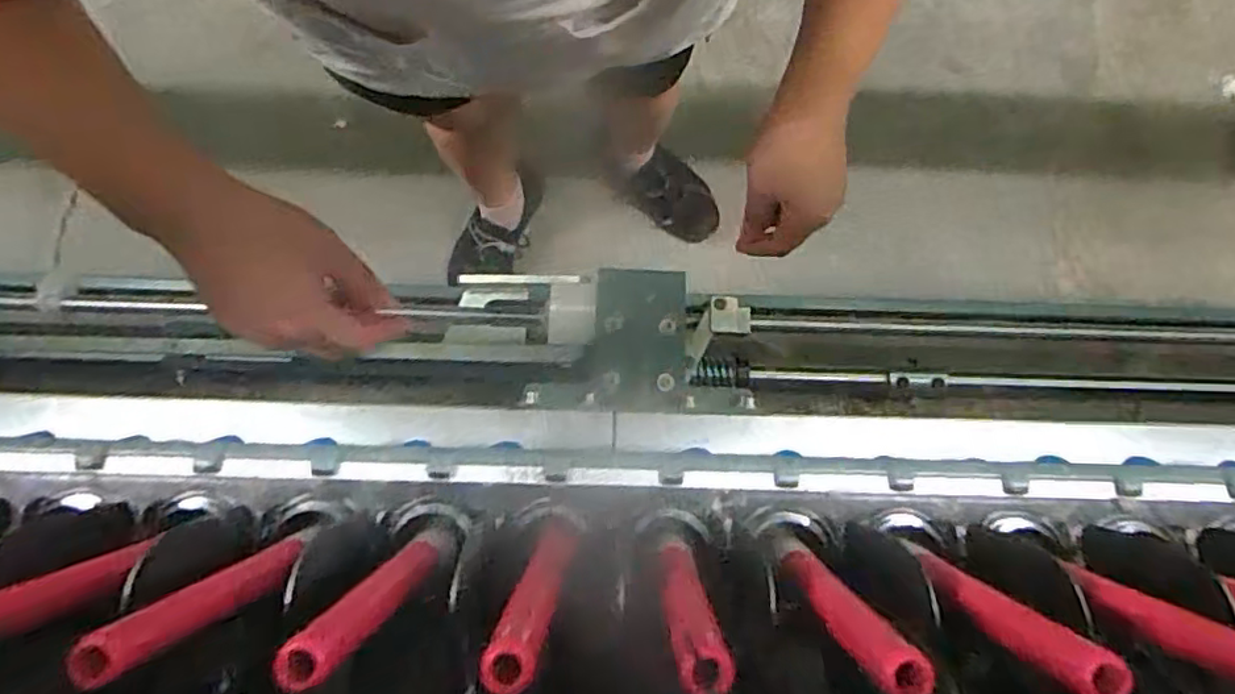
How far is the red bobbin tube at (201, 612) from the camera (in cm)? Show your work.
Endpoints: (66, 670), (311, 534)
True size ≈ 12.0 cm
Size in pixels = sqrt((311 - 66)^2 + (670 - 534)^2) = 280 px
Focal length ≈ 730 px
Distance = focal length * true size / size in pixels = 730 * 12.0 / 280 = 31.3 cm
